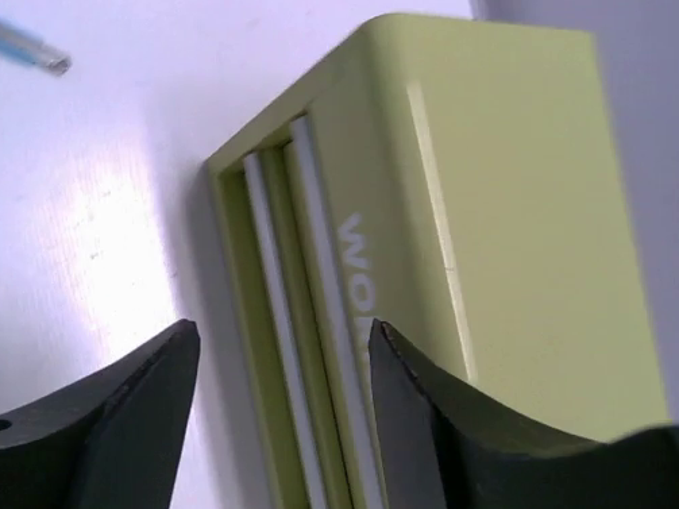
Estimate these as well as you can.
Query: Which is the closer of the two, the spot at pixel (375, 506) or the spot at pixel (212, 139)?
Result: the spot at pixel (375, 506)
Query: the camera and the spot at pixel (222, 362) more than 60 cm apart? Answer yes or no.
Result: no
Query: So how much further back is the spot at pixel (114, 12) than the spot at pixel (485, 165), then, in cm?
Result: about 12.9 cm
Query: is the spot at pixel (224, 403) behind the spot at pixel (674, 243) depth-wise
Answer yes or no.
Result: no
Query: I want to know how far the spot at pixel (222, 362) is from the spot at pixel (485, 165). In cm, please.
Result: about 22.6 cm
